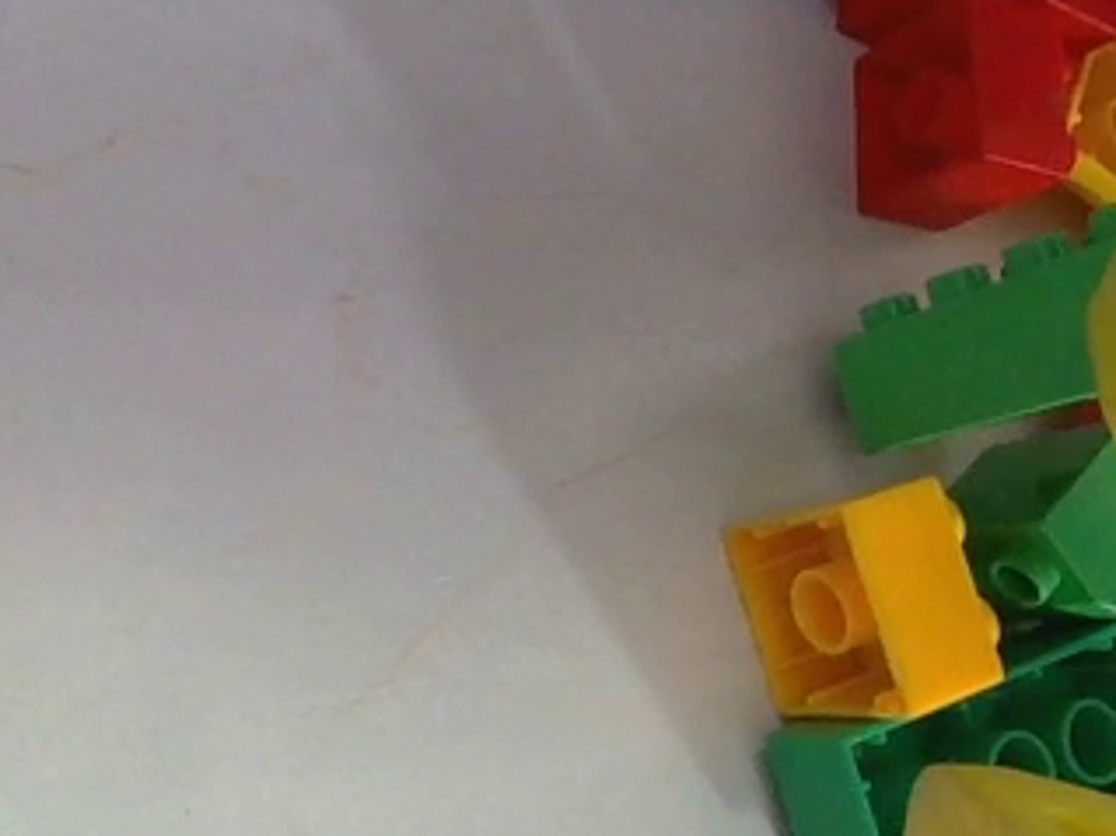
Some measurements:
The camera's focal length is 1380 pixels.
**Question:** Sweeping upward from the bottom border of the picture, would the green brick at x=991, y=351 be reached before the orange-yellow block at x=869, y=613?
**Answer:** no

**Question:** Facing the same way as the lens, would the orange-yellow block at x=869, y=613 be off to your right or left?
**Answer:** right

**Question:** Plotting raw top-origin pixel (x, y) centers on a standard y-up chart, which point sits nearer the chart's bottom, the orange-yellow block at x=869, y=613 or the green brick at x=991, y=351?
**Answer:** the green brick

